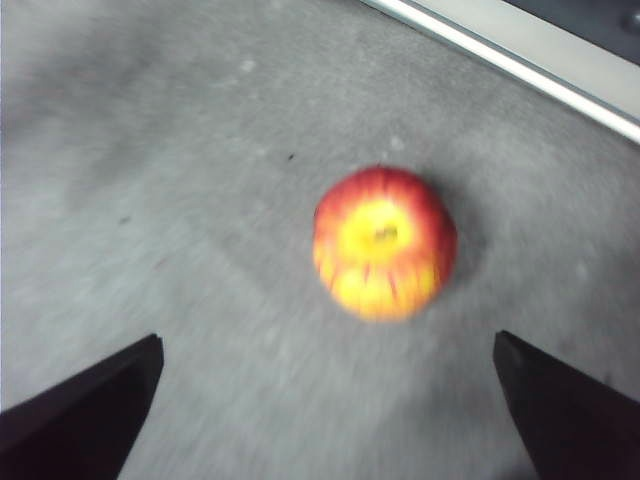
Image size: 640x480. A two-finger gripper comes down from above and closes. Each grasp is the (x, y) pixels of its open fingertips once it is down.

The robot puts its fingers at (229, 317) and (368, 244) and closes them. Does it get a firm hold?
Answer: No

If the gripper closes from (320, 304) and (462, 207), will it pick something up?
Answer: Yes

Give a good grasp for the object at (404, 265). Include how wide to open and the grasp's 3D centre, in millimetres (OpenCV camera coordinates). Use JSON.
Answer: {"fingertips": [[307, 279], [469, 215]], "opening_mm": 90, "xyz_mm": [30, 5, 234]}

